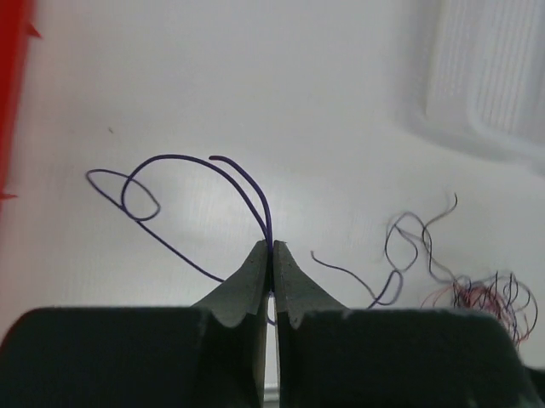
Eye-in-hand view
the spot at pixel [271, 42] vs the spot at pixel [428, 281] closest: The spot at pixel [271, 42].
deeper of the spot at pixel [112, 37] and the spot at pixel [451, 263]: The spot at pixel [451, 263].
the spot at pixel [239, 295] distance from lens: 8.3 centimetres.
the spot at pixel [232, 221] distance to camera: 38.0 centimetres.
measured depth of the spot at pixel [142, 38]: 33.5 centimetres.
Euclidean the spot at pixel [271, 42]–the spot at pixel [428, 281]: 39.2 centimetres.
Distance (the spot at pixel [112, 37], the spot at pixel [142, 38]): 2.8 centimetres.
